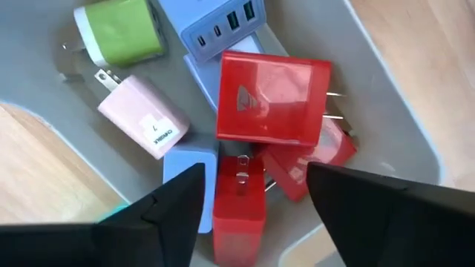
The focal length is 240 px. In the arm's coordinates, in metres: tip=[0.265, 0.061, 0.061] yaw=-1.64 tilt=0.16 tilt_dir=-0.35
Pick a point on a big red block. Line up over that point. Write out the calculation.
Big red block: at (274, 100)
Going straight down, the gripper lands at: (247, 140)
Gap right in the picture ~ 0.010 m
Gap up in the picture ~ 0.032 m
Picture right, in the arm's axes = (cos(yaw), sin(yaw)) = (cos(-1.64), sin(-1.64)) = (-0.069, -0.998)
Picture up, in the arm's axes = (-sin(yaw), cos(yaw)) = (0.998, -0.069)
Move = gap right * picture right + gap up * picture up = 0.010 * (-0.069, -0.998) + 0.032 * (0.998, -0.069) = (0.031, -0.012) m
Target = tip + move = (0.265, 0.061) + (0.031, -0.012) = (0.296, 0.049) m
Length of the move = sqrt(0.031**2 + (-0.012)**2) = 0.033 m
Lined up already (within 0.02 m)? 0.033 >= 0.02, so no
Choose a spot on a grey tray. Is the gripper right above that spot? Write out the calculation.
Grey tray: at (386, 111)
Going straight down, the gripper lands at: (247, 140)
Gap right in the picture ~ 0.066 m
Gap up in the picture ~ 0.027 m
Picture right, in the arm's axes = (cos(yaw), sin(yaw)) = (cos(-1.64), sin(-1.64)) = (-0.069, -0.998)
Picture up, in the arm's axes = (-sin(yaw), cos(yaw)) = (0.998, -0.069)
Move = gap right * picture right + gap up * picture up = 0.066 * (-0.069, -0.998) + 0.027 * (0.998, -0.069) = (0.022, -0.068) m
Target = tip + move = (0.265, 0.061) + (0.022, -0.068) = (0.287, -0.007) m
Length of the move = sqrt(0.022**2 + (-0.068)**2) = 0.071 m
Lined up (within 0.02 m)? 0.071 >= 0.02, so no
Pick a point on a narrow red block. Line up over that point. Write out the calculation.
Narrow red block: at (237, 211)
Going straight down, the gripper lands at: (247, 140)
Gap right in the picture ~ -0.009 m
Gap up in the picture ~ -0.026 m
Picture right, in the arm's axes = (cos(yaw), sin(yaw)) = (cos(-1.64), sin(-1.64)) = (-0.069, -0.998)
Picture up, in the arm's axes = (-sin(yaw), cos(yaw)) = (0.998, -0.069)
Move = gap right * picture right + gap up * picture up = -0.009 * (-0.069, -0.998) + (-0.026) * (0.998, -0.069) = (-0.025, 0.011) m
Target = tip + move = (0.265, 0.061) + (-0.025, 0.011) = (0.240, 0.072) m
Length of the move = sqrt((-0.025)**2 + 0.011**2) = 0.027 m
Lined up already (within 0.02 m)? 0.027 >= 0.02, so no
